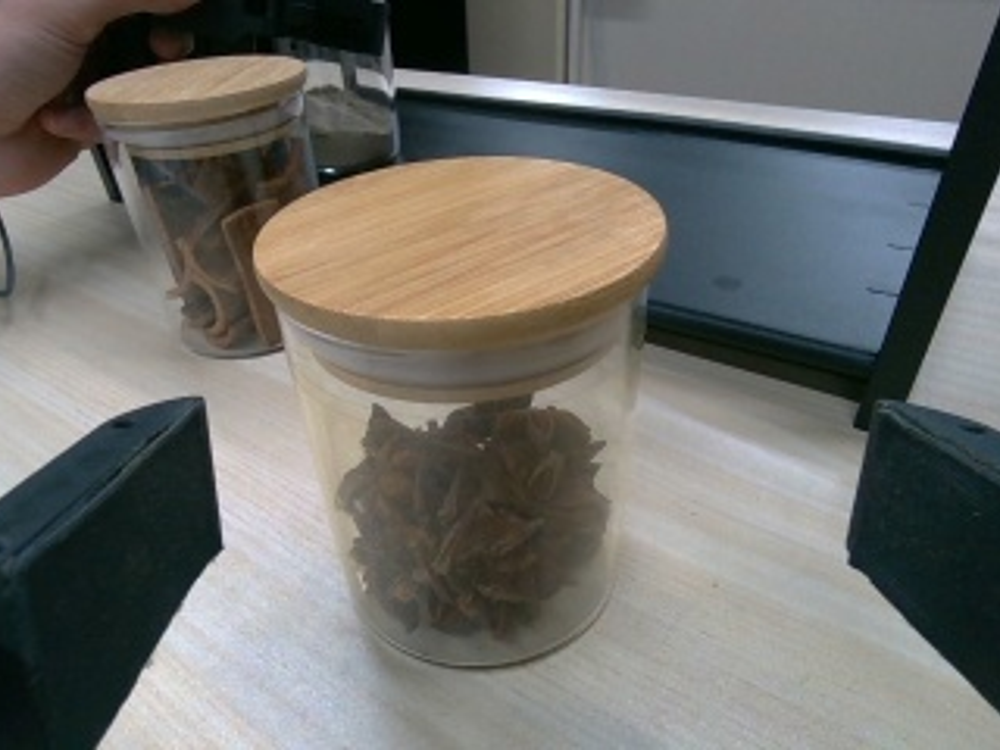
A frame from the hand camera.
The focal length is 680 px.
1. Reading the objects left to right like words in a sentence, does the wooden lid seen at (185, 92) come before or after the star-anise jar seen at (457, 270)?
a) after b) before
b) before
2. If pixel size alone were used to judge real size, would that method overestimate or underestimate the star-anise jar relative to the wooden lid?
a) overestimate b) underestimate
a) overestimate
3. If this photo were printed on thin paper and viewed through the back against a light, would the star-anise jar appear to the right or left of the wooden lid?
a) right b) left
b) left
